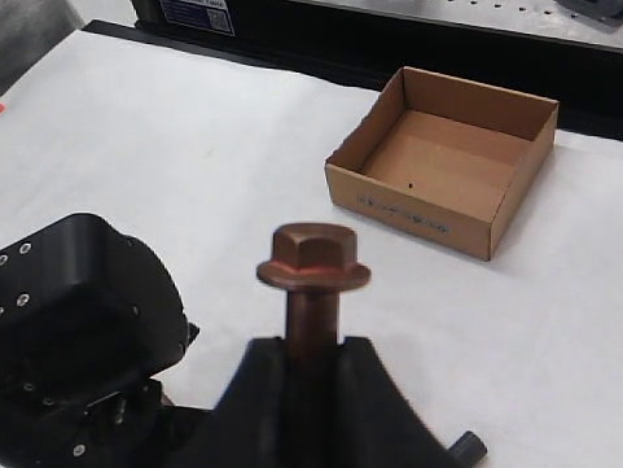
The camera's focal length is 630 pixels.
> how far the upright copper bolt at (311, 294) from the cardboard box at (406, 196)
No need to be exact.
Close to 41 centimetres.
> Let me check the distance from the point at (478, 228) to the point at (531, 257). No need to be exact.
About 6 centimetres, straight-line.
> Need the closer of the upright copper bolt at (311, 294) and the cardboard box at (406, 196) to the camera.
Looks like the upright copper bolt.
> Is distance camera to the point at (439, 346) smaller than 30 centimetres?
no
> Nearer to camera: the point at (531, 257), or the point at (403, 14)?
The point at (531, 257) is the nearer one.
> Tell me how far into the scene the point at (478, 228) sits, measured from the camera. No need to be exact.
I'd say 49 centimetres.
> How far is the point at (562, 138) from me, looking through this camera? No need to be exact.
The point at (562, 138) sits about 58 centimetres away.
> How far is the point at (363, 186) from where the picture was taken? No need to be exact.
About 53 centimetres from the camera.
